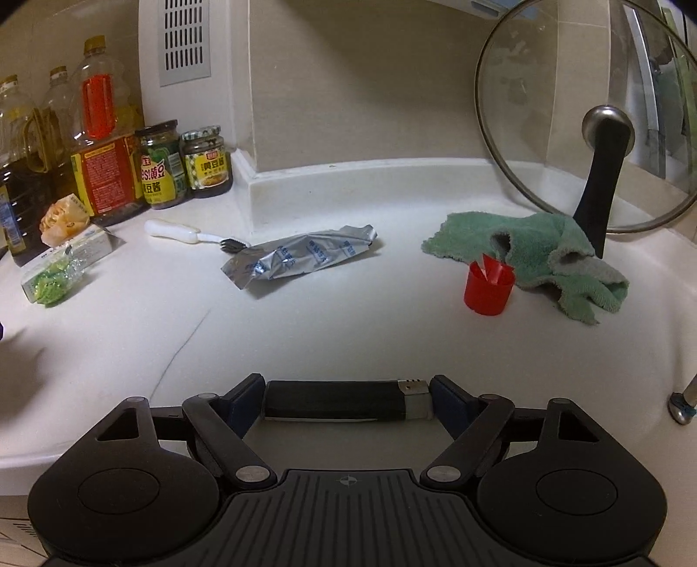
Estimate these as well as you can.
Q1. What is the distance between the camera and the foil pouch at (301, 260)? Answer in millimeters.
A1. 251 mm

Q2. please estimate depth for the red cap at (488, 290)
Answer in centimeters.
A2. 21.1 cm

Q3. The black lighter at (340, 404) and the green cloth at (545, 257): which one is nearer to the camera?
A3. the black lighter

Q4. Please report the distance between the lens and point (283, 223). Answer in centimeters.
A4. 32.4 cm

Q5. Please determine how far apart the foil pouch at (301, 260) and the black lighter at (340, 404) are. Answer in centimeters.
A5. 13.4 cm

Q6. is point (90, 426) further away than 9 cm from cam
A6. yes

